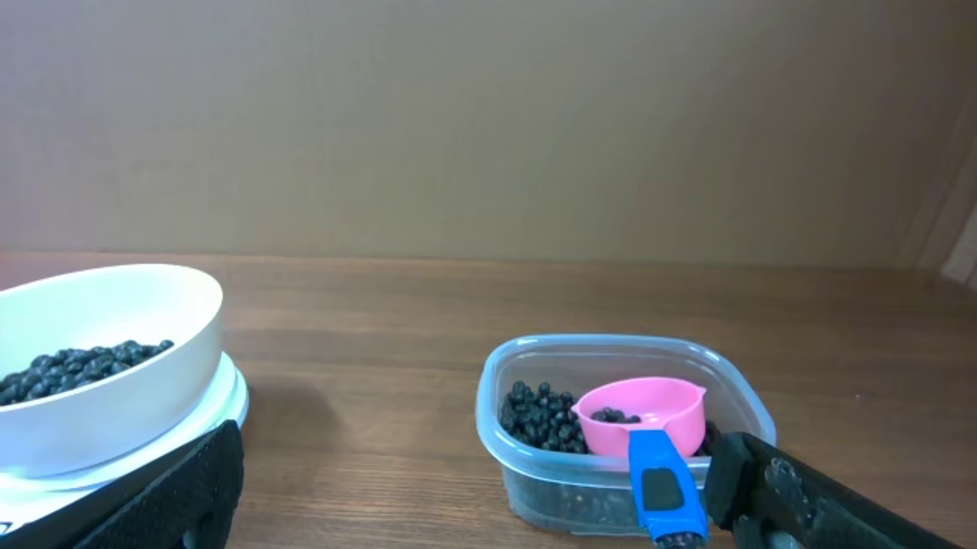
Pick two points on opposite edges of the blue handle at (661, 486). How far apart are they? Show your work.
Actual size ≈ 2.5 cm
Endpoints: (634, 492), (693, 480)
Size in the image = √((693 - 634)² + (492 - 480)²) = 60 px
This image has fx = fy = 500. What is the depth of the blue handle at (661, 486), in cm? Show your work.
Depth = focal length · actual size / size in the image = 500 · 2.5 / 60 = 20.8 cm
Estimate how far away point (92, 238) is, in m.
0.652
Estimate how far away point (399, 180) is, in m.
0.599
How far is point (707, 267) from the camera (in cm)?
62.1
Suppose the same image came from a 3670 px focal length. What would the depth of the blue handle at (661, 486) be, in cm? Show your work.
Depth = focal length · actual size / size in the image = 3670 · 2.5 / 60 = 152.9 cm
